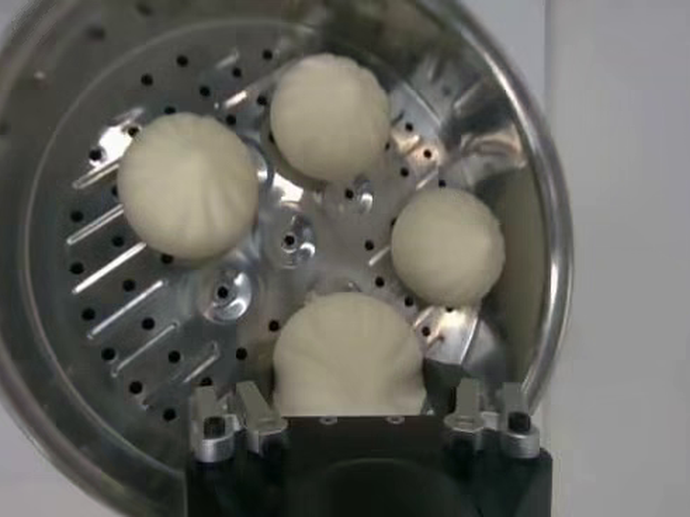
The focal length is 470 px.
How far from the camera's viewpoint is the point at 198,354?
0.826 ft

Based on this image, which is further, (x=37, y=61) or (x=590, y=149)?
(x=590, y=149)

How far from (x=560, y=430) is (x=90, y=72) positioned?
519 millimetres

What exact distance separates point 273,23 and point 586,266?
0.39 metres

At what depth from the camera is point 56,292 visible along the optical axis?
0.23 metres

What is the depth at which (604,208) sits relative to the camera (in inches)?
19.04

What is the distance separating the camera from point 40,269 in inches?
8.87

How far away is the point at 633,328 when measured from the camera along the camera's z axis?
0.44 metres

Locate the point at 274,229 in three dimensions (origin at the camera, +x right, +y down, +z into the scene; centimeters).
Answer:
(-4.2, -1.7, 27.8)

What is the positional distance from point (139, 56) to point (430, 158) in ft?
0.62

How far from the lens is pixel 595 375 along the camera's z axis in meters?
0.47

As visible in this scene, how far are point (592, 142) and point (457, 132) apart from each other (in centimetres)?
28.1

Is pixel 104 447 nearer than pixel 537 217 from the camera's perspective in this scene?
Yes

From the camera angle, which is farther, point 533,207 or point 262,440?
point 533,207

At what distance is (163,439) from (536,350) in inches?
7.77

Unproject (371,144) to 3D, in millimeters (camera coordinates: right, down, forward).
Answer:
(15, -67, 273)

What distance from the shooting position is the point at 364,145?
271 millimetres

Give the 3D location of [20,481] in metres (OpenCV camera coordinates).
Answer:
(-0.245, 0.168, 0.340)

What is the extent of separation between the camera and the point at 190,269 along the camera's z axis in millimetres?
257

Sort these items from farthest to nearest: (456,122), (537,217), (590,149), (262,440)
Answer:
(590,149)
(456,122)
(537,217)
(262,440)

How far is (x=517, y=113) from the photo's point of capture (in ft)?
0.91

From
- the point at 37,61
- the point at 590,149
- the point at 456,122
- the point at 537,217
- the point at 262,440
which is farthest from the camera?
the point at 590,149

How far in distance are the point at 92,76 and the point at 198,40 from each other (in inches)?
2.65
